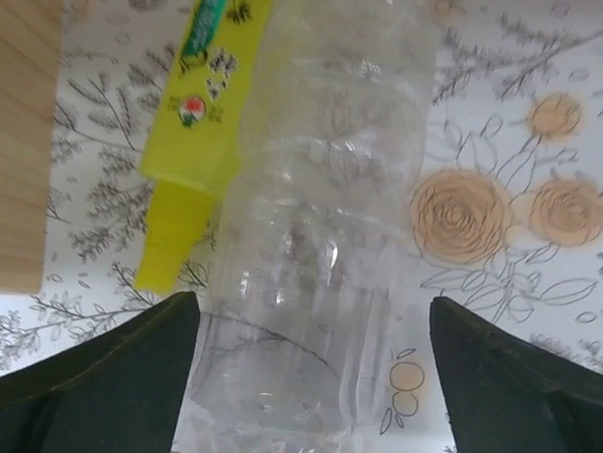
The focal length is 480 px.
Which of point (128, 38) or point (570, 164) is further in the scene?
point (128, 38)

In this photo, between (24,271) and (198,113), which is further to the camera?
(24,271)

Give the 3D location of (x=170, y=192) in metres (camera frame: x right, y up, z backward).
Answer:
(-0.050, 0.013, -0.186)

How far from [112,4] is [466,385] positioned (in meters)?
0.235

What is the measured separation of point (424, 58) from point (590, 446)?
0.553 feet

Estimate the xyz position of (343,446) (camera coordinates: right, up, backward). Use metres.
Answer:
(0.016, -0.083, -0.175)

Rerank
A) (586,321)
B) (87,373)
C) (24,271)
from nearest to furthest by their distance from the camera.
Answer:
(87,373) < (586,321) < (24,271)

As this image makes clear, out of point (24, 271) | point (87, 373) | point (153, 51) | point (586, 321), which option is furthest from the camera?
point (153, 51)

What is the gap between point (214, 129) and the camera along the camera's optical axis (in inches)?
7.19

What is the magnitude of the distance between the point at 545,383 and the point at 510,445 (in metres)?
0.017

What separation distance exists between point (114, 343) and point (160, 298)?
95 mm

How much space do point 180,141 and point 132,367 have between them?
0.332ft

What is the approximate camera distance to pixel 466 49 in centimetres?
20.0

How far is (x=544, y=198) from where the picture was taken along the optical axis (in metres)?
0.181

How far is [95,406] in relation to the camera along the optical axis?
0.290 ft

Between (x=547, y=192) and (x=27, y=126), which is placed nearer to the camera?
(x=547, y=192)

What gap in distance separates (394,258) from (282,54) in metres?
0.087

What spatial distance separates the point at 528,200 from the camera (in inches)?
7.18

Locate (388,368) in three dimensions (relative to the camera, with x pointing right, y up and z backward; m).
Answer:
(0.033, -0.054, -0.178)

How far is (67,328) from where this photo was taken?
0.206 m

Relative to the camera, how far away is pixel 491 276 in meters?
0.179

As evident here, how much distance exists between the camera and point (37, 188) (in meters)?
0.216

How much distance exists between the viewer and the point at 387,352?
179 mm
